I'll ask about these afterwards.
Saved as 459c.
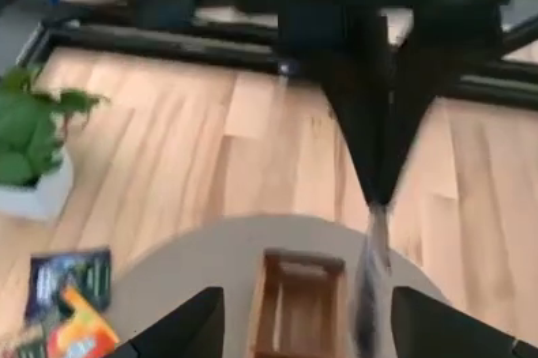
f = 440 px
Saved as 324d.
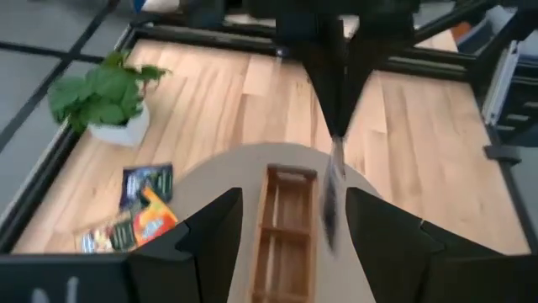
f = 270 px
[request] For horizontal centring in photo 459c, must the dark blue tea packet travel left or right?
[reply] Right.
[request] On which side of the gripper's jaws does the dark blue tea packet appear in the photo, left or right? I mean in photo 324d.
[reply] Left.
